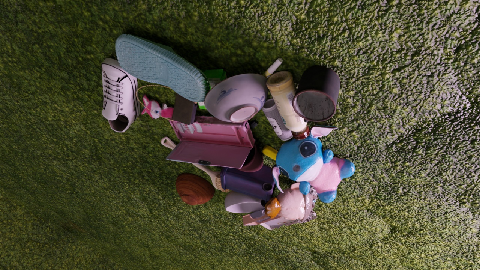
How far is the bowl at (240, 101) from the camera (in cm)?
75.1
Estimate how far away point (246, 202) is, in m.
1.080
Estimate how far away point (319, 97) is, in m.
0.662
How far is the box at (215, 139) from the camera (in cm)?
89.9
